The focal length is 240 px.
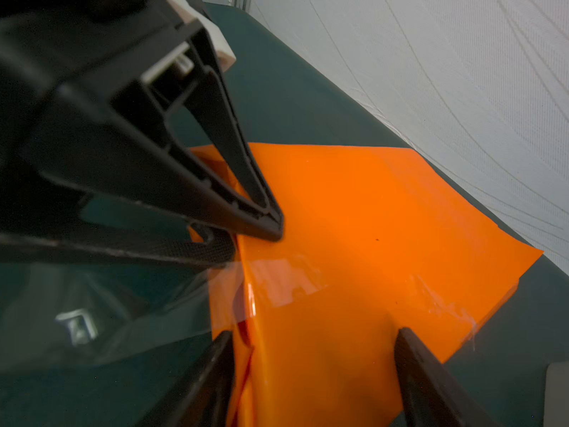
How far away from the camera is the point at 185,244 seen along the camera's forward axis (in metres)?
0.10

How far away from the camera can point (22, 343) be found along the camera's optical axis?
127 millimetres

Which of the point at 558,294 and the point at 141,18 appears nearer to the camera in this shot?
the point at 141,18

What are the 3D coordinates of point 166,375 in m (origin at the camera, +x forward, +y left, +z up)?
(0.136, 0.062, -0.081)

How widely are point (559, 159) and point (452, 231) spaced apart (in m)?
0.31

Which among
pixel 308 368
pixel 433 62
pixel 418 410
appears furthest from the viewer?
pixel 433 62

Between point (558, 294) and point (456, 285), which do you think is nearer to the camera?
point (456, 285)

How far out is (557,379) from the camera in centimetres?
19.4

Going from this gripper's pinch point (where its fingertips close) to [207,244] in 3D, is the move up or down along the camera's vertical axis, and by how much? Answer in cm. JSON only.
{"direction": "up", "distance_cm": 3.6}

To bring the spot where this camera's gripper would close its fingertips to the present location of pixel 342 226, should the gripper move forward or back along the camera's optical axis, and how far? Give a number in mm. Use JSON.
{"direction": "forward", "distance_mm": 41}

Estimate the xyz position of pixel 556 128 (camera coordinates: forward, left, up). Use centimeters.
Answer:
(29.5, -37.9, 11.0)

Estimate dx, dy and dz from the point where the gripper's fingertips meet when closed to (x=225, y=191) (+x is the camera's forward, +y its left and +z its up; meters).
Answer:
(0.000, 0.033, 0.057)

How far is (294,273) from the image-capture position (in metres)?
0.11

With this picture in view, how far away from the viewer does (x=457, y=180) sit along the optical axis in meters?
0.40

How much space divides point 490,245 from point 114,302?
25.9cm

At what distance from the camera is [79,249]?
81mm

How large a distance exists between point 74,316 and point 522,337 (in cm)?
38.7

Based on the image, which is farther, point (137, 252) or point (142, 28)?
point (137, 252)

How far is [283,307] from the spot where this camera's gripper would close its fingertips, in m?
0.02

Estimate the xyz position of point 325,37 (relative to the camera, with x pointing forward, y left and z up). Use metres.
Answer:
(0.471, -0.084, 0.332)

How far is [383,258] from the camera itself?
0.13 metres

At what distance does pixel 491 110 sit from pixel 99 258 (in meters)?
0.48

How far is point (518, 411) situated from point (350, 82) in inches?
19.65

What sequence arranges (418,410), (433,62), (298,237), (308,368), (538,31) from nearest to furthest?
(418,410) → (308,368) → (298,237) → (538,31) → (433,62)

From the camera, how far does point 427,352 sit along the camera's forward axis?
78 millimetres

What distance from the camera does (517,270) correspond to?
0.16 m

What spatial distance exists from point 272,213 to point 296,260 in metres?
0.02
